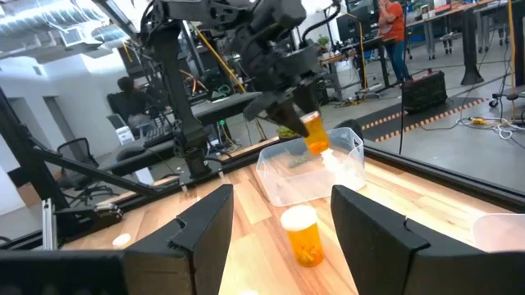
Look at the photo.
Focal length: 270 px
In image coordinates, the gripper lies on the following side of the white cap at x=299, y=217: left.
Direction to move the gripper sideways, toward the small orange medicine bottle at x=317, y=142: right.
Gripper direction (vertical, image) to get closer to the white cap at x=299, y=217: down.
